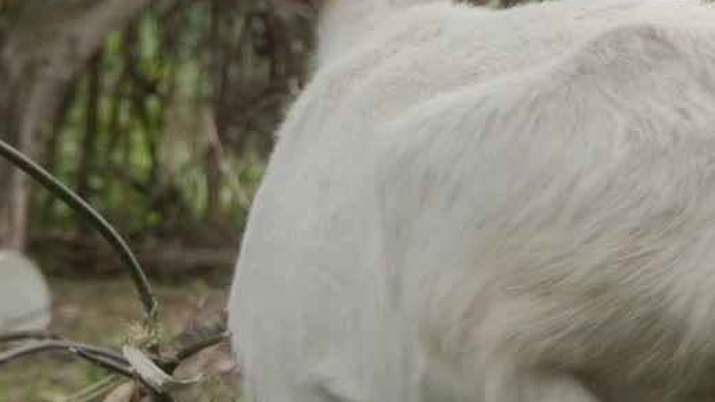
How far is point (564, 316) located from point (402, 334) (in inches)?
12.7

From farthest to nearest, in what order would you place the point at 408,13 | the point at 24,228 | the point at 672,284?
the point at 24,228
the point at 408,13
the point at 672,284

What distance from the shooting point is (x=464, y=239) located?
2426 millimetres

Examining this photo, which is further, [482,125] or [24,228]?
[24,228]

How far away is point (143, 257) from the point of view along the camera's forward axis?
10290 millimetres

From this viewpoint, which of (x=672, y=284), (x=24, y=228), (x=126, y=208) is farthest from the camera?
(x=126, y=208)

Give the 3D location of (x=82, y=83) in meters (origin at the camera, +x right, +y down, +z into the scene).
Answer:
(-1.68, -0.72, 11.20)

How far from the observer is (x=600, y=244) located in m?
2.32

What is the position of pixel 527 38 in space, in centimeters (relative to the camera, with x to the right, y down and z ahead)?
(27, -26, 283)

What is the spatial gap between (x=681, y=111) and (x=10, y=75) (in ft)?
20.8

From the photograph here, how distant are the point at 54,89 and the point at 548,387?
6455 millimetres

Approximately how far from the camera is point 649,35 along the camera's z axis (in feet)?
8.27

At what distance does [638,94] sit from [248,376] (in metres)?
1.03

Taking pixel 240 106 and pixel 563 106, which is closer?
pixel 563 106

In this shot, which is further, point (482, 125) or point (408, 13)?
point (408, 13)

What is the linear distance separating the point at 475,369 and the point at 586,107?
0.38 meters

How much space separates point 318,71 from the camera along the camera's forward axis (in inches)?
136

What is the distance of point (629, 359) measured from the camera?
2.33 metres

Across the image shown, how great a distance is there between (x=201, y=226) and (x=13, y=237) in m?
1.92

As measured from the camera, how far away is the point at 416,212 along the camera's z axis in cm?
251

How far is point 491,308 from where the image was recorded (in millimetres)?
2367

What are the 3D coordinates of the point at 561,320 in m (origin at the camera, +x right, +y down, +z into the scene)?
(0.26, 0.15, 2.32)

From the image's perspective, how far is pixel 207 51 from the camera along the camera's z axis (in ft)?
36.1
